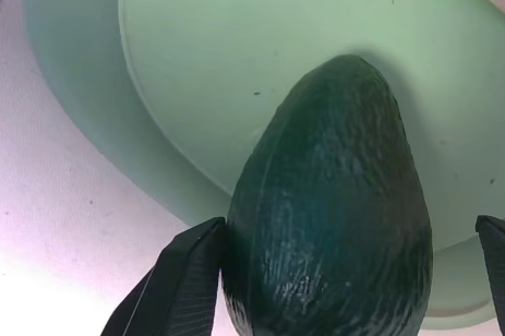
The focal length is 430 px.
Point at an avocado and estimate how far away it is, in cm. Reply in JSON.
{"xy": [326, 271], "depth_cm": 9.9}
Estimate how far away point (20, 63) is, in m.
0.15
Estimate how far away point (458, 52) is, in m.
0.15
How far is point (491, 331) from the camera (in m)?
0.17
